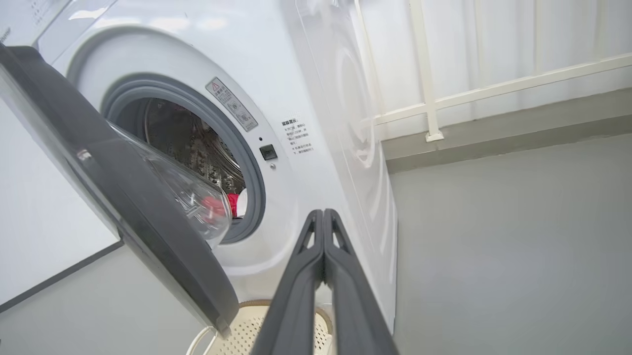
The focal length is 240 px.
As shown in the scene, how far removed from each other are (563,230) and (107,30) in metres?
0.99

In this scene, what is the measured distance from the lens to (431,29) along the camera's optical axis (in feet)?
3.10

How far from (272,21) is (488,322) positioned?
2.102 ft

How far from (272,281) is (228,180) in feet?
0.80

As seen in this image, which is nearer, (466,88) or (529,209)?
(529,209)

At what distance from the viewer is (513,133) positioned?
91.6 centimetres

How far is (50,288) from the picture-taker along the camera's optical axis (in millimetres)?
1405

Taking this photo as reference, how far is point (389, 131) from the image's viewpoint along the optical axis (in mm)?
1218

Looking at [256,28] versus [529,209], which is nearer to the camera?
[256,28]

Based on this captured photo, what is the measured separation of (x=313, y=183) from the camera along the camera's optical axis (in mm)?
342

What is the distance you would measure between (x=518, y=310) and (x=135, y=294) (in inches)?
52.15

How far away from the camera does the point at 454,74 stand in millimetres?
1004

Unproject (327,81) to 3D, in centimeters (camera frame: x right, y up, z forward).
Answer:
(1.8, 16.1, 34.1)

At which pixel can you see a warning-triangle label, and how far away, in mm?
[230, 104], 332 mm

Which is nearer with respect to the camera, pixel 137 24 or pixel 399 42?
pixel 137 24

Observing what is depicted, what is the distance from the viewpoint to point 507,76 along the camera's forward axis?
3.131 feet

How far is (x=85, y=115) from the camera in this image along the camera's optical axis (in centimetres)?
18.2

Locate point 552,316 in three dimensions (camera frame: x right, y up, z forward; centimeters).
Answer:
(46.5, -23.6, 44.9)

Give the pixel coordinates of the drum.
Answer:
(197, 142)
